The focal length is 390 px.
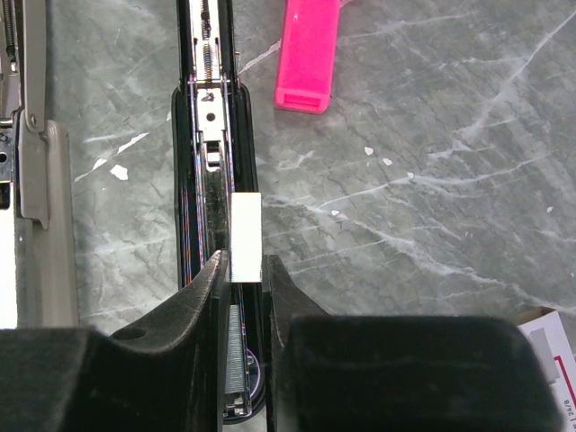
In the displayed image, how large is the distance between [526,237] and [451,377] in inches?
7.92

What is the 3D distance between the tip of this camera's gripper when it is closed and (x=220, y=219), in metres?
0.024

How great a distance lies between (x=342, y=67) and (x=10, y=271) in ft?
0.577

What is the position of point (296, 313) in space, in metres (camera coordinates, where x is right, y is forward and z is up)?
(0.002, 0.087, -0.022)

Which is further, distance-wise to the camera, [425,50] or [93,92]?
[425,50]

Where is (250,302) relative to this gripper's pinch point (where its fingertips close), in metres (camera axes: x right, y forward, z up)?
(0.000, 0.003, -0.016)

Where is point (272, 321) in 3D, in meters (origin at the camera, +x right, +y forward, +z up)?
(-0.004, 0.085, -0.023)

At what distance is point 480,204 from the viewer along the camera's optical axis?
201 millimetres

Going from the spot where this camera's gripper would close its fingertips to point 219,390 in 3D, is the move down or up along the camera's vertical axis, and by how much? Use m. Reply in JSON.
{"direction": "down", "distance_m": 0.026}

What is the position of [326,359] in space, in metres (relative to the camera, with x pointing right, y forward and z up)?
(0.003, 0.032, -0.012)

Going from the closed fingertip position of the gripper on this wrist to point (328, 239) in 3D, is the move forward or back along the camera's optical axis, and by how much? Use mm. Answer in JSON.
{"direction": "forward", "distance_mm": 43}

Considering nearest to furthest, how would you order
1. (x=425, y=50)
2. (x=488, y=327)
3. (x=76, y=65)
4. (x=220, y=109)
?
1. (x=488, y=327)
2. (x=220, y=109)
3. (x=76, y=65)
4. (x=425, y=50)

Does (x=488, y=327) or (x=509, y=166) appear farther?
(x=509, y=166)

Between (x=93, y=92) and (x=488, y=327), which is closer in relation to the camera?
(x=488, y=327)

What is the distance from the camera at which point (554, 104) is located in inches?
8.23

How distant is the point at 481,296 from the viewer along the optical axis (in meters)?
0.198

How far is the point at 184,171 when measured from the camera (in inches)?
6.47

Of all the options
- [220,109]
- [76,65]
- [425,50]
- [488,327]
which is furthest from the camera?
[425,50]

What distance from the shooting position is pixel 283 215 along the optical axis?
0.621 ft

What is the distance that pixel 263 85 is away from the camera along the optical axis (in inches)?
7.57

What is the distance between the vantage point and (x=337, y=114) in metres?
0.196

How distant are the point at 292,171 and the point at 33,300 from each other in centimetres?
12.7

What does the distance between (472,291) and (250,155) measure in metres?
0.127

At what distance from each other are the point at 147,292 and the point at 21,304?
0.167 feet

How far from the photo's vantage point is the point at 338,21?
0.199m

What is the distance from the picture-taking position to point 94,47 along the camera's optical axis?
0.184 m

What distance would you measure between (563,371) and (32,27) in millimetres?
288
